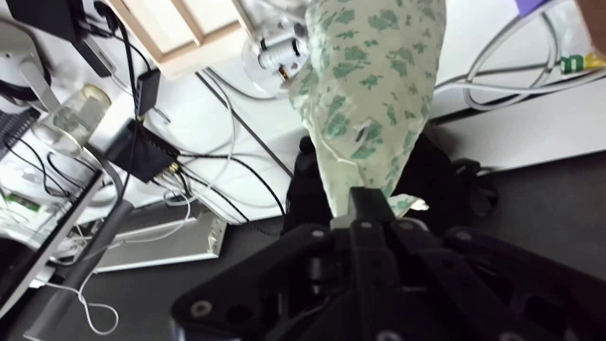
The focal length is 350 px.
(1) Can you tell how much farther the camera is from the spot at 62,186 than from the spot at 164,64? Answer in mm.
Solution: 538 millimetres
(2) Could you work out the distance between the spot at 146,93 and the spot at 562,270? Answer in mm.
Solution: 724 millimetres
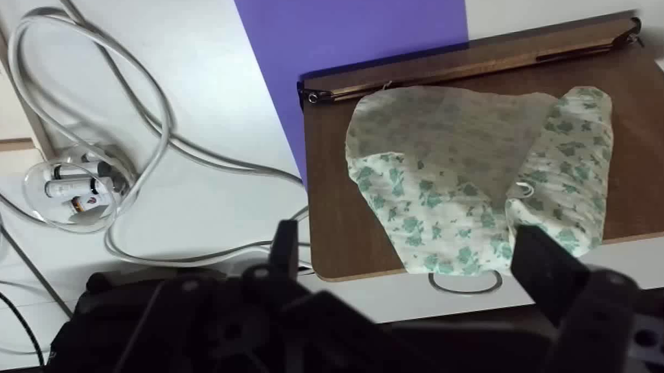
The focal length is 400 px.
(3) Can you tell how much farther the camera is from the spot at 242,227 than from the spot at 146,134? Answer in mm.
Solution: 91 millimetres
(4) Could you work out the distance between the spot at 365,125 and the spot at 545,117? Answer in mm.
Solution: 185 millimetres
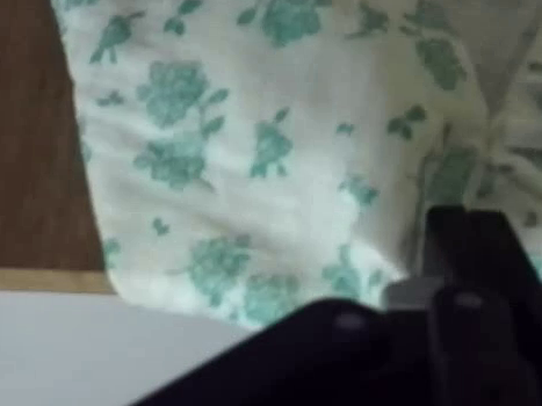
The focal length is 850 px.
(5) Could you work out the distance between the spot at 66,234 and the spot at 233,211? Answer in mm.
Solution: 36 millimetres
